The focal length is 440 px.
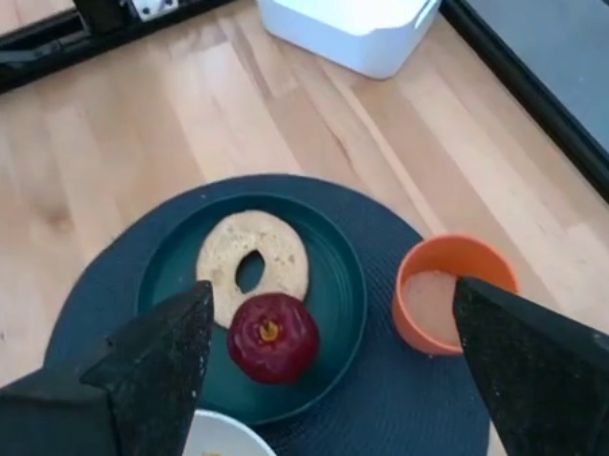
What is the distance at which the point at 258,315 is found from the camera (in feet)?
1.014

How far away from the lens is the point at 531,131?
0.450 meters

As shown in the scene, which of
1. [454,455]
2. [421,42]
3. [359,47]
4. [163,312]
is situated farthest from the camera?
[421,42]

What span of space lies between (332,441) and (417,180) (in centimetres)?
25.0

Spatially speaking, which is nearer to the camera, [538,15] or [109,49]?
[109,49]

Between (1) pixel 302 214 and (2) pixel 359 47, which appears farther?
(2) pixel 359 47

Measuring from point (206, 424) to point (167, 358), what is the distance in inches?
10.05

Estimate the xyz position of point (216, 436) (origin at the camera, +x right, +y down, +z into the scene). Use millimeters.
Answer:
(-62, 147, 305)

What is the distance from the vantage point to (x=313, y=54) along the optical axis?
0.512 m

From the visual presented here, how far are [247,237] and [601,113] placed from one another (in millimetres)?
1474

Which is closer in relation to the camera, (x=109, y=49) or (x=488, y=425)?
(x=488, y=425)

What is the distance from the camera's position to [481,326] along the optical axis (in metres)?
0.094

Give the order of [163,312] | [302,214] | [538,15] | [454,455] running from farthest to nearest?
[538,15] > [302,214] > [454,455] > [163,312]

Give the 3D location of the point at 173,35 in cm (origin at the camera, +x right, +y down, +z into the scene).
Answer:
(-16.4, -24.0, 53.8)

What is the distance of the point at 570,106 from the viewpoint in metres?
1.437

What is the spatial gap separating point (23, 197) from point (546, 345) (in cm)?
51.7

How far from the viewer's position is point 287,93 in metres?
0.491

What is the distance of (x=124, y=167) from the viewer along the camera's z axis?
465mm

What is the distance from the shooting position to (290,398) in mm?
344

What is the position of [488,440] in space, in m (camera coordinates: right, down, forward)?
(0.141, 0.163, 0.338)

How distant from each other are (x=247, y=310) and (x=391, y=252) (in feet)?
0.502

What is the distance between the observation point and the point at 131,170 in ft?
1.517

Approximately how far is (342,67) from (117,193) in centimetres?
28.5
